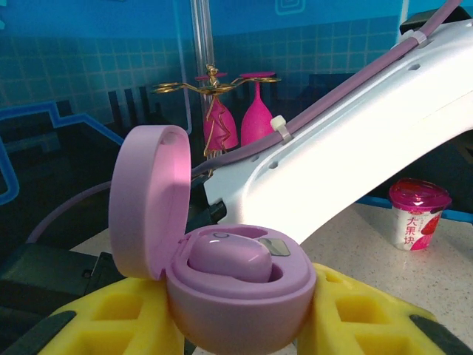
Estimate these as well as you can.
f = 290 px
- Should I tell a person facing the camera to turn to their right from the lid at <150, 188> to find the pink-lidded cup at <419, 201>?
A. no B. yes
- A
- Which direction of camera yaw, left or right, would bring the lid at <150, 188> closer to the middle of the image?
A. right B. left
- B
- To shrink the gap between the seated earbud at <220, 253> and the pink-lidded cup at <419, 201>, which way in the picture should the seated earbud at <220, 253> be slid, left or right?
A. right B. left
- A
